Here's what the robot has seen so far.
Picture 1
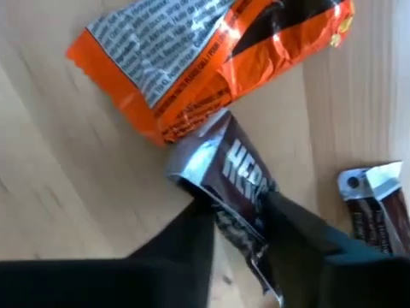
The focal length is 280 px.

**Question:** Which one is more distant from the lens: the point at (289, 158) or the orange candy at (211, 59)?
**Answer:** Out of the point at (289, 158) and the orange candy at (211, 59), the one further from the camera is the point at (289, 158).

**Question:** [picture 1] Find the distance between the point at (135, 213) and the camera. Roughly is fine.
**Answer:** The depth of the point at (135, 213) is 101 millimetres.

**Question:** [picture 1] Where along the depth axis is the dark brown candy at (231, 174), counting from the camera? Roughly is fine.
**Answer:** Looking through the camera, the dark brown candy at (231, 174) is about 83 millimetres away.

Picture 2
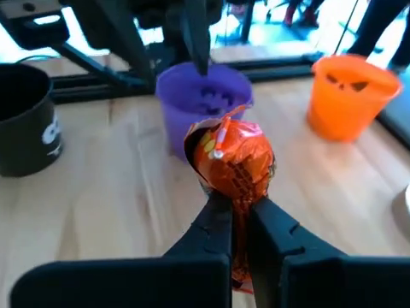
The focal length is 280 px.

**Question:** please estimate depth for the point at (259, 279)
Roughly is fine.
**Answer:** The point at (259, 279) appears at a camera distance of 77 millimetres.

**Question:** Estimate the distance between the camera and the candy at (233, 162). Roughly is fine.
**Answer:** From where the picture was taken, the candy at (233, 162) is about 92 millimetres away.

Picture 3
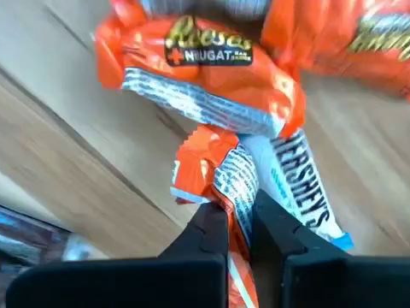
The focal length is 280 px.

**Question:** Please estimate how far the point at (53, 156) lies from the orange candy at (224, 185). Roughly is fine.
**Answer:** The direct distance between the point at (53, 156) and the orange candy at (224, 185) works out to 93 millimetres.

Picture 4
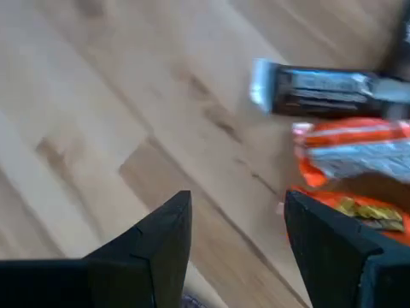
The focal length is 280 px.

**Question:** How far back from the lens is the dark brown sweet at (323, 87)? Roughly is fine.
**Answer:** The depth of the dark brown sweet at (323, 87) is 138 millimetres.

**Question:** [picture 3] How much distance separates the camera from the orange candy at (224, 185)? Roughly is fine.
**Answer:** The orange candy at (224, 185) appears at a camera distance of 87 millimetres.

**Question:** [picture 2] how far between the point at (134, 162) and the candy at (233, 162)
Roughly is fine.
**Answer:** distance from the point at (134, 162) to the candy at (233, 162) is roughly 393 millimetres

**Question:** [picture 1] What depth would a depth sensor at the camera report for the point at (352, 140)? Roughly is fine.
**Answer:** The point at (352, 140) sits 98 millimetres from the camera.

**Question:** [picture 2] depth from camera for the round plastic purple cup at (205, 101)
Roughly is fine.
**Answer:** The picture puts the round plastic purple cup at (205, 101) at a depth of 506 millimetres.

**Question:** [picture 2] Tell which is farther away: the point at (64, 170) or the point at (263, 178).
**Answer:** Ranking the point at (64, 170) and the point at (263, 178) by depth, the farther comes out as the point at (64, 170).

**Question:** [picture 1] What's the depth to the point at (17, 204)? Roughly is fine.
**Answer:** Along the camera's viewing axis, the point at (17, 204) is 94 millimetres out.

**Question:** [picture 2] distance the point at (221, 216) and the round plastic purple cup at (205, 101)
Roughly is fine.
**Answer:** Taking depth into account, the point at (221, 216) and the round plastic purple cup at (205, 101) are 441 millimetres apart.

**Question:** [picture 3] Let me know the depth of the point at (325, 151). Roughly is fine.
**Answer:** The depth of the point at (325, 151) is 132 millimetres.

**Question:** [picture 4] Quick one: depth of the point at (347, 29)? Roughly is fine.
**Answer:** The point at (347, 29) sits 142 millimetres from the camera.

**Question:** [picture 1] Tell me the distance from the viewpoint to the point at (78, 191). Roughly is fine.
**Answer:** The point at (78, 191) is at a depth of 94 millimetres.

